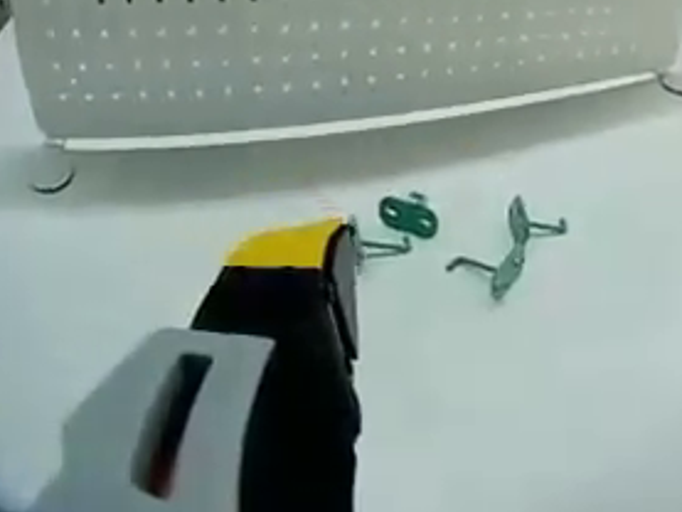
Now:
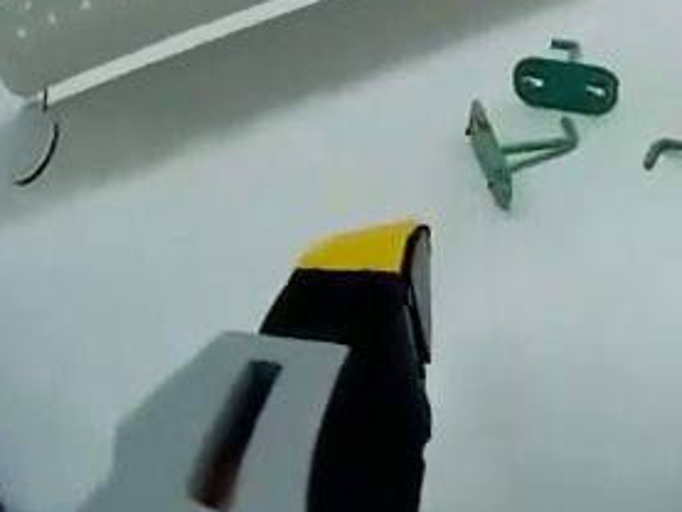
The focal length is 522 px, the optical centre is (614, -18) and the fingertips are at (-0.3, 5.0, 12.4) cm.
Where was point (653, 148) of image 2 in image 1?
[453, 261]
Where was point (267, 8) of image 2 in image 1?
[232, 135]
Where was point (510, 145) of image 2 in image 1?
[367, 242]
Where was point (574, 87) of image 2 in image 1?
[414, 219]
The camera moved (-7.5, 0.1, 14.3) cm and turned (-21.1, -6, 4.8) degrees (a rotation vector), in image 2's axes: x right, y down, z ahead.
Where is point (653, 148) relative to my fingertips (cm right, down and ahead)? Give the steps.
Same point in image 1: (453, 261)
Lens distortion: too large to triangulate
Depth ≈ 20.4 cm
Right of the camera ≈ 1.6 cm
Down from the camera ≈ 6.8 cm
From the fingertips = (right, down, depth) - fingertips = (1.6, 6.8, 20.4) - (-0.3, 5.0, 12.4) = (1.9, 1.8, 8.0) cm
Would closing now pinch that exact spot? no
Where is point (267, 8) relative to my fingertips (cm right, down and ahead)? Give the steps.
Same point in image 1: (232, 135)
Lens distortion: too large to triangulate
Depth ≈ 24.1 cm
Right of the camera ≈ -19.1 cm
Down from the camera ≈ 1.5 cm
From the fingertips = (right, down, depth) - fingertips = (-19.1, 1.5, 24.1) - (-0.3, 5.0, 12.4) = (-18.8, -3.5, 11.7) cm
Would closing now pinch that exact spot? no
